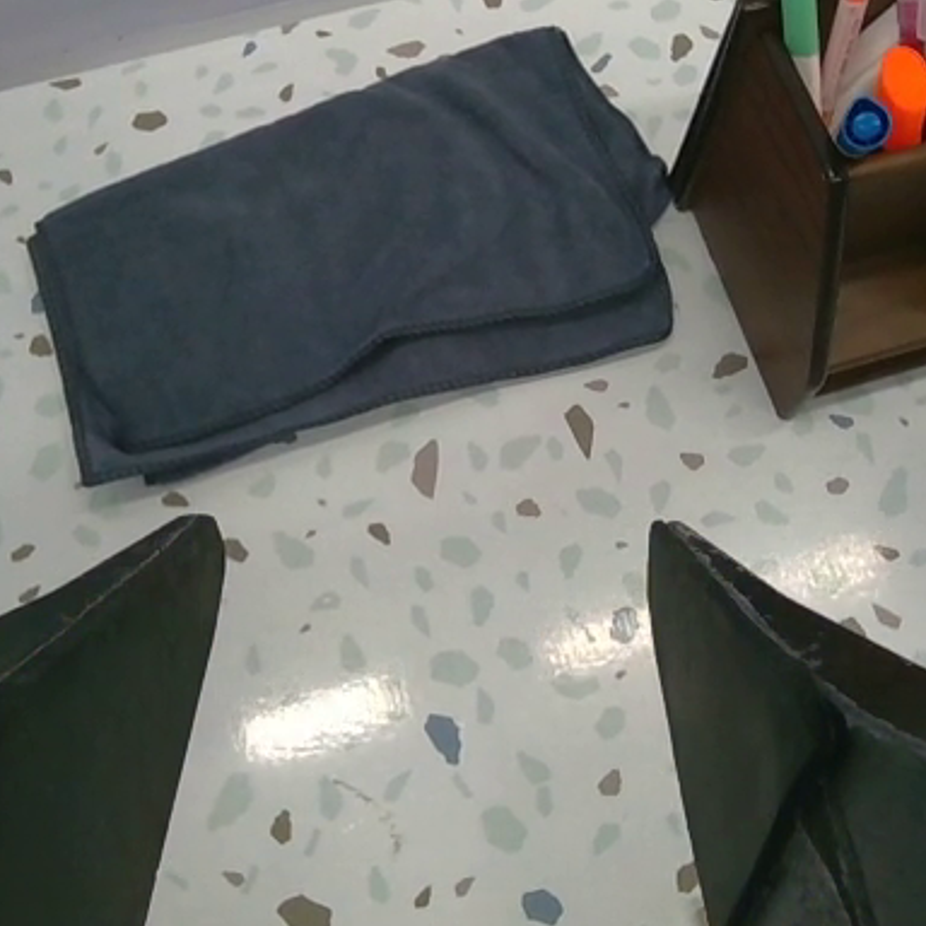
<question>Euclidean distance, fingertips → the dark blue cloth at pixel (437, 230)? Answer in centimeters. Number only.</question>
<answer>33.5</answer>
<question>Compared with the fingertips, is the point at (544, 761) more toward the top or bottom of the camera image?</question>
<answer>bottom</answer>
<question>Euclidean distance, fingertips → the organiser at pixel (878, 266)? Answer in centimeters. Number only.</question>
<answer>33.2</answer>
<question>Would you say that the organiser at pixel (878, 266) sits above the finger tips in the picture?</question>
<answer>yes</answer>
